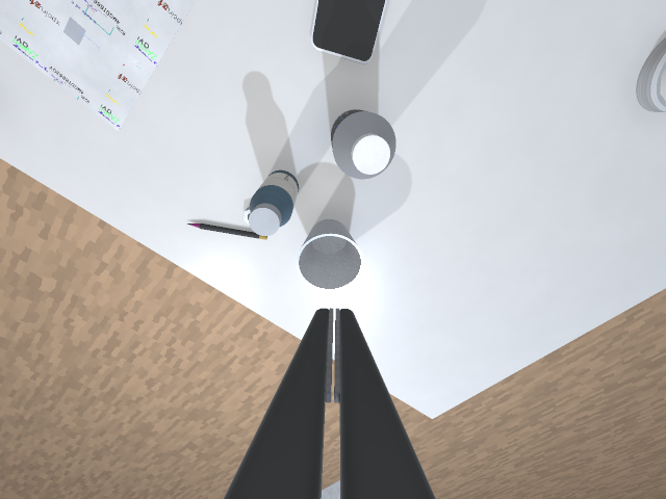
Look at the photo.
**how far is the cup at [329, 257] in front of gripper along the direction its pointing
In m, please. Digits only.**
0.279

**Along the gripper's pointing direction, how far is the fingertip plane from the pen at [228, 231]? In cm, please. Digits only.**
27.6

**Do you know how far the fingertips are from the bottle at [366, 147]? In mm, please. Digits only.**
153

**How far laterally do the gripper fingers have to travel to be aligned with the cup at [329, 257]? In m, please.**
0.011 left

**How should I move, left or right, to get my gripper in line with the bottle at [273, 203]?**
left

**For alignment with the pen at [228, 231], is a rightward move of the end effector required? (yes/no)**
No.

